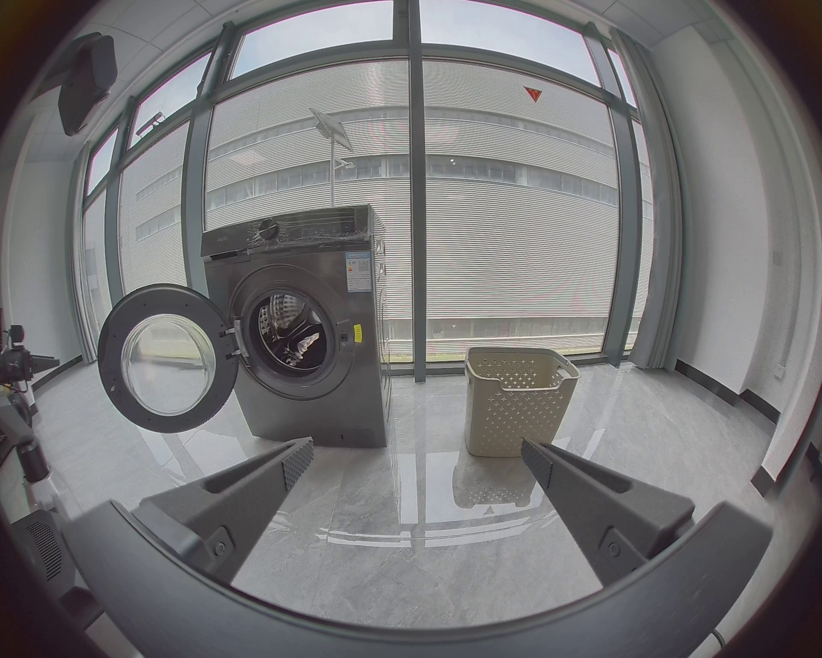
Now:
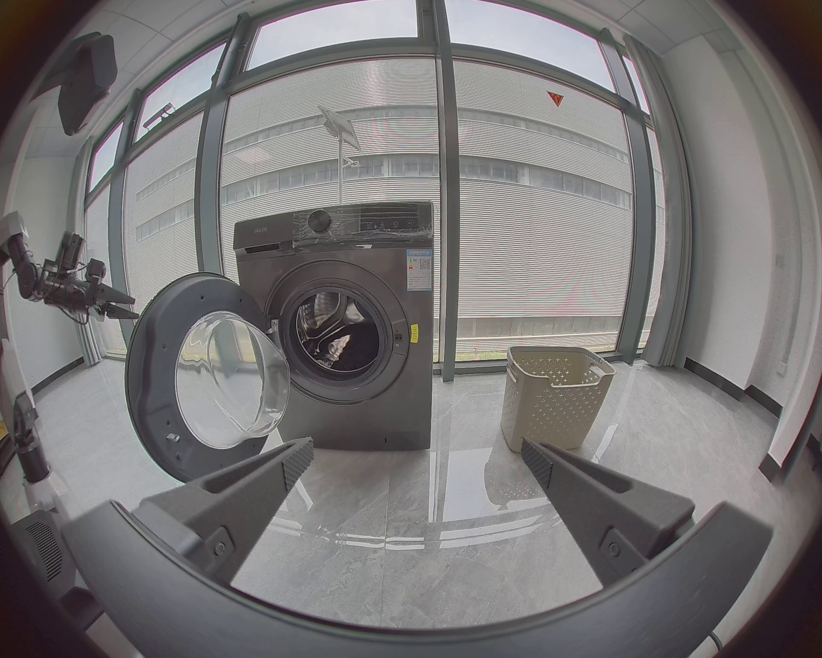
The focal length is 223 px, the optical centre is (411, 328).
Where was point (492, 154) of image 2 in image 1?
[464, 152]
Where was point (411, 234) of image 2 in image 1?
[348, 237]
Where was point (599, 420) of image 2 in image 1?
[573, 425]
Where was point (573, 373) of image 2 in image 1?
[541, 375]
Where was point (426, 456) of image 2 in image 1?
[382, 454]
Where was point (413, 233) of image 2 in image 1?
[350, 236]
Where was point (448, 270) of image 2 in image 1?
[416, 271]
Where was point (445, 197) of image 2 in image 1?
[412, 198]
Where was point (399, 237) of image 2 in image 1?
[337, 241]
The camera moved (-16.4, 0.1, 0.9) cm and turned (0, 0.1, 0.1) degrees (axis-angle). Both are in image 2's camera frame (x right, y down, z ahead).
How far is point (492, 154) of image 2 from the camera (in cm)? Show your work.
Same point in image 1: (464, 152)
Lens distortion: too large to triangulate
Depth ≈ 97.2 cm
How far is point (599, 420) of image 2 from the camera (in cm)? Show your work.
Same point in image 1: (573, 425)
Lens distortion: too large to triangulate
Depth ≈ 81.9 cm
